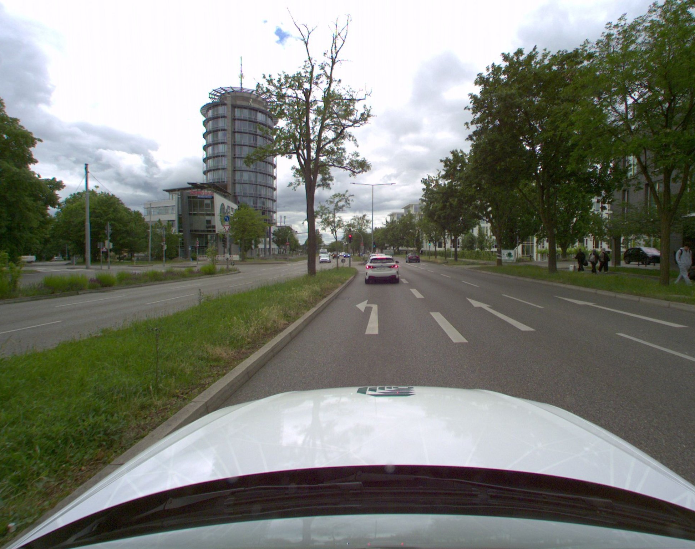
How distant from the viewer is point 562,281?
1361cm

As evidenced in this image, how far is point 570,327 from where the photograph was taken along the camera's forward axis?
6.52 m

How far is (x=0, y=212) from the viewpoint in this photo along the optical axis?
29588mm

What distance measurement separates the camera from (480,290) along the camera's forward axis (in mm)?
13300

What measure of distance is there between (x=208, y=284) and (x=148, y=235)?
48.1 m

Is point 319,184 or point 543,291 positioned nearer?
point 543,291

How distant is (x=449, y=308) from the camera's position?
9264mm

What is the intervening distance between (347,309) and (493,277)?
12748 mm

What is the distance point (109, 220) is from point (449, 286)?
65241mm

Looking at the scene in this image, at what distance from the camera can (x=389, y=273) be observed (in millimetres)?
17429

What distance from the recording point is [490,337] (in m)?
5.97

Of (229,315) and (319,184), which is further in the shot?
(319,184)

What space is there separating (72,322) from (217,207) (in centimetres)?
7407

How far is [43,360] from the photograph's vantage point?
474cm

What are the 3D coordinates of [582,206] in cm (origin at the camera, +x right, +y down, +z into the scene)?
(2650, -756, 3613)

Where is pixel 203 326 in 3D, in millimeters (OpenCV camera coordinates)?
(-2497, 895, 6461)

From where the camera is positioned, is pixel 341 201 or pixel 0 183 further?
pixel 0 183

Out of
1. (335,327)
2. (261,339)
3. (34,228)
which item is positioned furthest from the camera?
(34,228)

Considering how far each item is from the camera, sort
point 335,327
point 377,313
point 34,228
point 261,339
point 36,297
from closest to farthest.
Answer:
point 261,339 → point 335,327 → point 377,313 → point 36,297 → point 34,228

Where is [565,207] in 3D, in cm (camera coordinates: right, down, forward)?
(2482, -749, 3665)

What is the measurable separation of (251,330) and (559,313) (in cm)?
689

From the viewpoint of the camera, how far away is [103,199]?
61781 millimetres

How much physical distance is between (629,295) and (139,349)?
1203 centimetres
